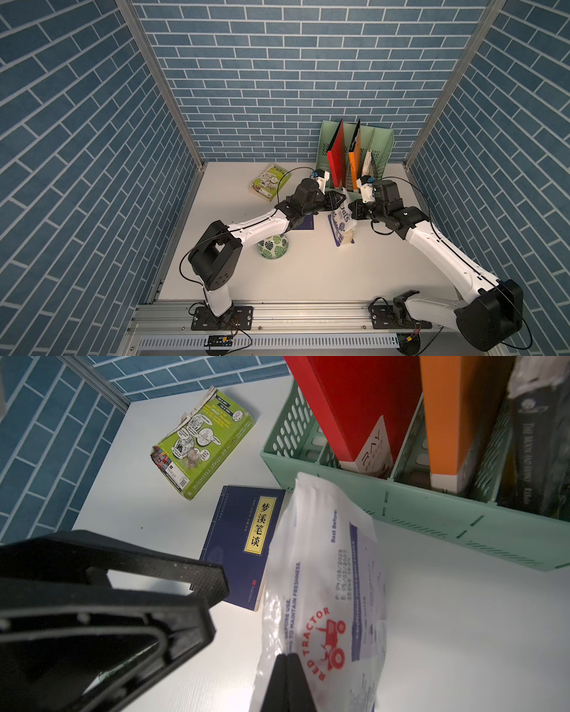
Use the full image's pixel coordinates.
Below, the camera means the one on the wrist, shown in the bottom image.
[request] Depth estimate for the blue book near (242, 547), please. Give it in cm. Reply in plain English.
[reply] From where the picture was taken, the blue book near (242, 547) is about 35.0 centimeters away.
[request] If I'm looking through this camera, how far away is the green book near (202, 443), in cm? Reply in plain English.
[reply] The green book near (202, 443) is at a depth of 42.9 centimeters.
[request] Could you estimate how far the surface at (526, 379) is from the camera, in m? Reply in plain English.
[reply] From the viewpoint of this photo, the surface at (526, 379) is 0.098 meters away.
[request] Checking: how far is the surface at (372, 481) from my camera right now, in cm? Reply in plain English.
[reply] Measured from the camera, the surface at (372, 481) is 22.2 centimeters away.
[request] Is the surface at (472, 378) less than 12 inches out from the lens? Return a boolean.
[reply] true
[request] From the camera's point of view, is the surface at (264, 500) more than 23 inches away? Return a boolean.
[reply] false
